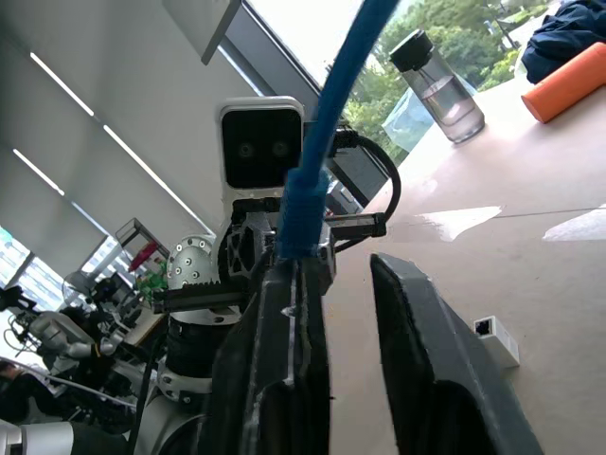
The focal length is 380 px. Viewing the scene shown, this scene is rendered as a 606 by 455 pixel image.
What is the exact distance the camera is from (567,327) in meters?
0.255

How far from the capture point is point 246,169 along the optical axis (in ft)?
0.651

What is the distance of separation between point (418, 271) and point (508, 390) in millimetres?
29

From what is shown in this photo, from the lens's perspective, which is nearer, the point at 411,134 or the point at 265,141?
the point at 265,141

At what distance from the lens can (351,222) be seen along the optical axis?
189mm

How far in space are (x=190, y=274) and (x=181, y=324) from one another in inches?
1.53

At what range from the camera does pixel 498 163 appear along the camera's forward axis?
1.654 ft

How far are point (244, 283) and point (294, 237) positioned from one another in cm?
8.8

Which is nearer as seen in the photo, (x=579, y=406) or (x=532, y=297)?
(x=579, y=406)

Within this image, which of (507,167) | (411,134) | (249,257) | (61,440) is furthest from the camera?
(411,134)

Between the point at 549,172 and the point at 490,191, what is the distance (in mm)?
70

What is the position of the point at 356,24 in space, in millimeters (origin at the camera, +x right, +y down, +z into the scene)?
(10, -35, 65)

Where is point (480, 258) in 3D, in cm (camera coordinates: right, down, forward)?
(18.1, 3.2, 37.9)

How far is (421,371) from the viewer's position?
6.1cm

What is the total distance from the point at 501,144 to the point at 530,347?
0.365 meters

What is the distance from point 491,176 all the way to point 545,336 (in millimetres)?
278

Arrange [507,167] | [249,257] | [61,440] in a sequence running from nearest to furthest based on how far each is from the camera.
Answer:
[249,257]
[61,440]
[507,167]

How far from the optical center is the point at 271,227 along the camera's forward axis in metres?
0.188

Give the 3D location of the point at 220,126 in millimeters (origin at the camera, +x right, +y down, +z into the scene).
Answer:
(-41, -51, 193)

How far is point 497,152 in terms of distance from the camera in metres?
0.529

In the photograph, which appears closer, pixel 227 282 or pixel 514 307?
pixel 227 282

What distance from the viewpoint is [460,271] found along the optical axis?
0.386 m

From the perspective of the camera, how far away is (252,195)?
20.5cm
